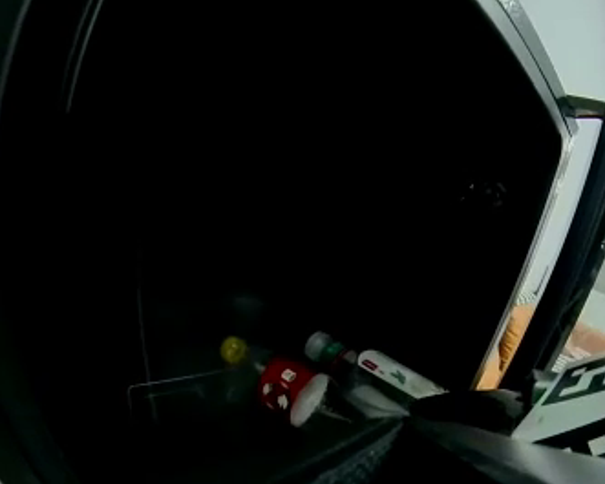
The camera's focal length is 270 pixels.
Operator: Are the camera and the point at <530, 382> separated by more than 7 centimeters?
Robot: yes
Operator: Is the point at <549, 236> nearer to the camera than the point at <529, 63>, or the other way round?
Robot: Looks like the point at <529, 63>.
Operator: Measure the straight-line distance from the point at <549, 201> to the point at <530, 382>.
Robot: The distance is about 17.2 centimeters.
